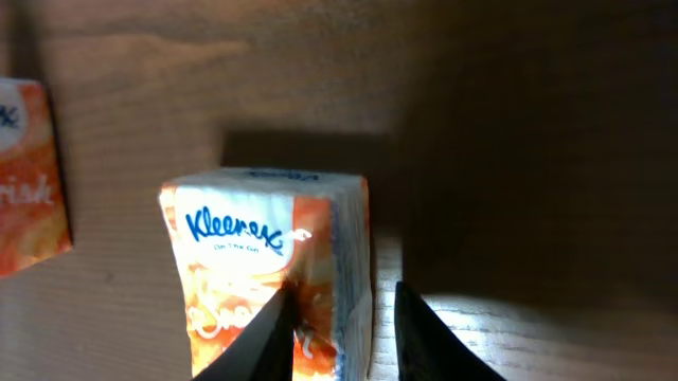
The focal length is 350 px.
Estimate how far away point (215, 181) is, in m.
0.096
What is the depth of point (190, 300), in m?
0.100
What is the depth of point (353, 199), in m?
0.089
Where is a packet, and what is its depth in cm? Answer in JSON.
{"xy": [267, 225], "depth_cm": 8.6}
